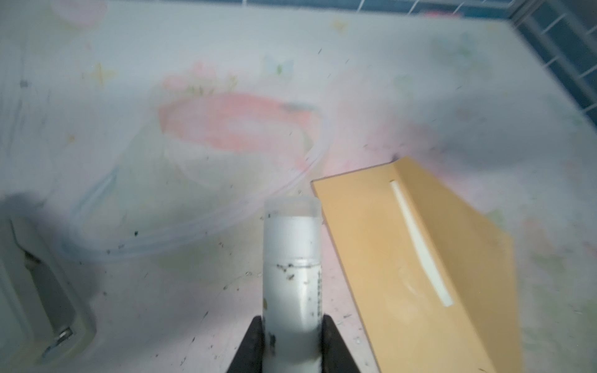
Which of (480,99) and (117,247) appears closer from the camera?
(117,247)

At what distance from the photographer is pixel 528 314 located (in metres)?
0.231

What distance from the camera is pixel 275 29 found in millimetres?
301

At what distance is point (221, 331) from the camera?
0.537 feet

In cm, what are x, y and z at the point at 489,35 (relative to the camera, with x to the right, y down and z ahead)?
(40.7, -32.3, 42.9)

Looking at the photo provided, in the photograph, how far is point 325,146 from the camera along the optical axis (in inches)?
9.73

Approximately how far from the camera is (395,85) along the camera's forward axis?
0.314m

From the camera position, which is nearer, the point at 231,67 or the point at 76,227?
the point at 76,227

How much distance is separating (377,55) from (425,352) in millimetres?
374

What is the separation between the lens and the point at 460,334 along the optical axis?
20.4cm

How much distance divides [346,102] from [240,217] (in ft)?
0.666

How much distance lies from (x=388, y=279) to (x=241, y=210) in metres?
0.158

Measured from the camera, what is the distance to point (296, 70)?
281 millimetres

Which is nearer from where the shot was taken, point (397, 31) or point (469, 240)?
point (469, 240)

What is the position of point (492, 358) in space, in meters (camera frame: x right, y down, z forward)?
(0.197, 0.139, 0.202)

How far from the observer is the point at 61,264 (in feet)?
0.517

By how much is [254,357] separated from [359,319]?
149mm
